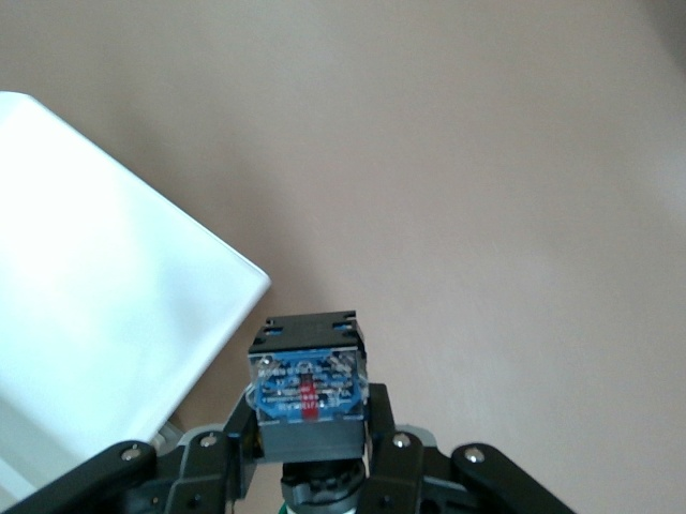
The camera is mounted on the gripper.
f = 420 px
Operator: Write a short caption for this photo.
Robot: Gripper with a clear-cased component near a white object
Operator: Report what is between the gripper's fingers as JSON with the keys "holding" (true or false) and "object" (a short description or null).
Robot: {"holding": true, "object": "small block with a clear case, blue and red parts inside and a black end"}
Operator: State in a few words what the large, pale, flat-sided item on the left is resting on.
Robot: A plain beige-grey surface
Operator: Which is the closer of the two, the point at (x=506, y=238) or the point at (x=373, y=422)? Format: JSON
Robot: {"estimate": "point at (x=373, y=422)"}
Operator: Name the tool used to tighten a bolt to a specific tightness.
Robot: A torque wrench
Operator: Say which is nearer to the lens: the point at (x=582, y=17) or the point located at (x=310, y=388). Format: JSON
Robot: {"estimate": "point located at (x=310, y=388)"}
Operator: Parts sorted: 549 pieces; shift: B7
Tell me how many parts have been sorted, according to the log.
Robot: The log says 549 pieces have been sorted.
